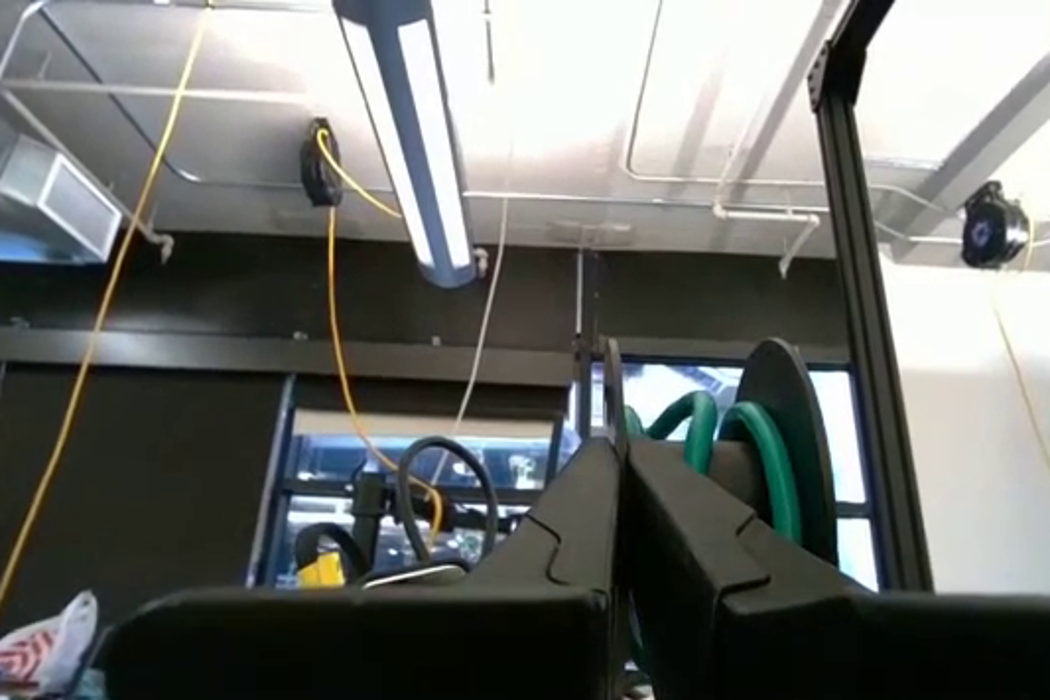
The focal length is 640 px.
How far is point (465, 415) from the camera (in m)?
3.431
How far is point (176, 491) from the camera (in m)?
3.216
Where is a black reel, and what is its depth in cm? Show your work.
Pixel: (997, 223)
Edges: (995, 182), (995, 267)
Size in pixels = 267 - 182 = 85 px
Physical size ≈ 34.8 cm
Depth = focal length · physical size / size in pixels = 640 · 34.8 / 85 = 262.0 cm
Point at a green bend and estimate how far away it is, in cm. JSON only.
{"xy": [765, 432], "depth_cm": 11.8}
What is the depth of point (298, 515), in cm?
327.5
